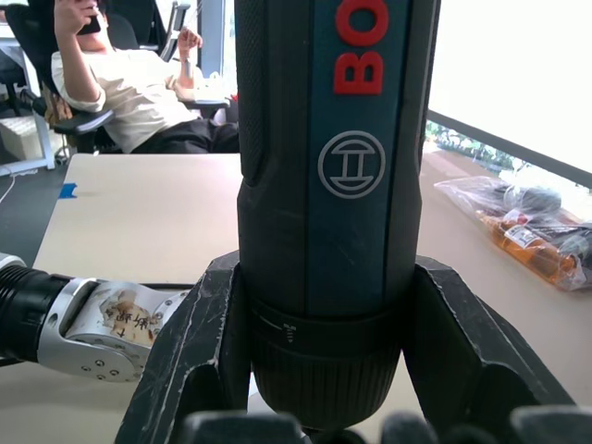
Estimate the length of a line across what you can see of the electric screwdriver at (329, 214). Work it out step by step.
Actual size ~ 3.5 cm
Endpoints: (239, 214), (419, 214)
Size in the image = 419 - 239 = 180 px
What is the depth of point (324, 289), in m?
0.070
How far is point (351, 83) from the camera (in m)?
0.059
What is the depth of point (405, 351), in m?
0.086
